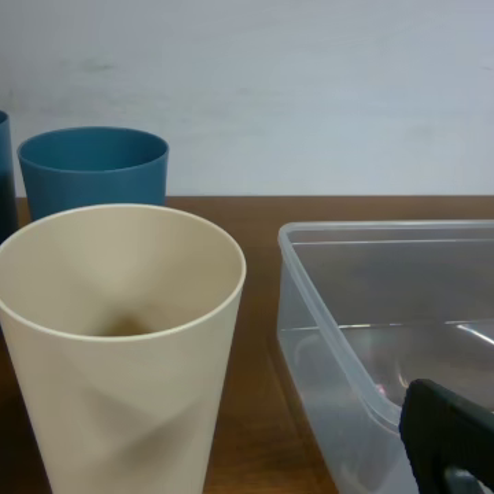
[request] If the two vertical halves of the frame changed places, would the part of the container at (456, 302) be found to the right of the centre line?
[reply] No
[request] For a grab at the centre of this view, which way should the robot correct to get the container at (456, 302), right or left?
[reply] Right
